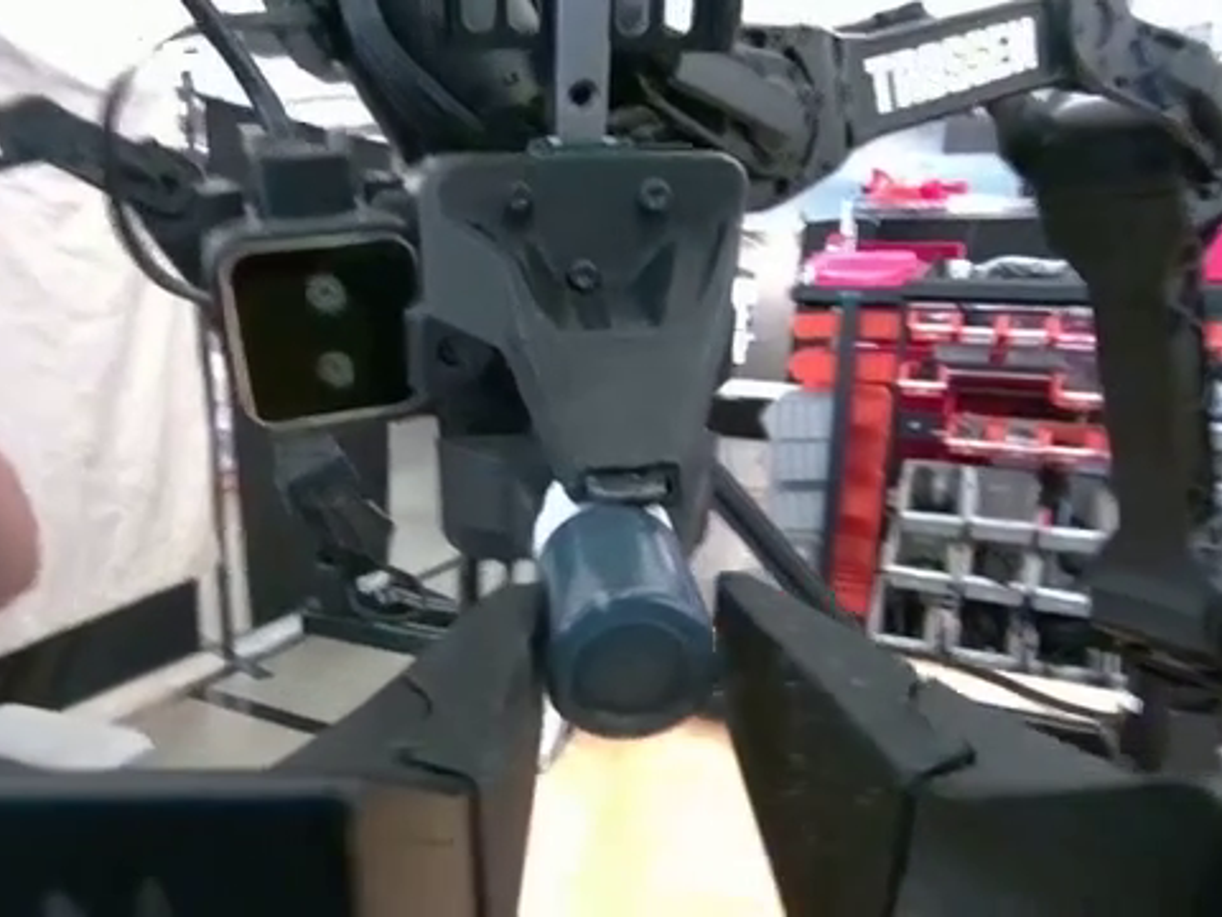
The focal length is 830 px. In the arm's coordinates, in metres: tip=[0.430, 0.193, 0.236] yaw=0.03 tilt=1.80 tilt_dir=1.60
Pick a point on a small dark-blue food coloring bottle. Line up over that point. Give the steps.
Small dark-blue food coloring bottle: pixel (622, 625)
Where the gripper would land: (634, 603)
Gap right in the image ≈ -0.003 m
Gap up in the image ≈ -0.013 m
Image right, in the arm's axes = (cos(yaw), sin(yaw)) = (cos(0.03), sin(0.03)) = (1.000, 0.030)
Image up, in the arm's axes = (-sin(yaw), cos(yaw)) = (-0.030, 1.000)
Move = gap right × image right + gap up × image up = -0.003 × (1.000, 0.030) + (-0.013) × (-0.030, 1.000) = (-0.003, -0.013) m
Goal = tip + move = (0.430, 0.193) + (-0.003, -0.013) = (0.427, 0.180) m
Length of the move = √((-0.003)² + (-0.013)²) = 0.013 m
Lined up to begin with (within 0.02 m)? 0.013 < 0.02, so yes
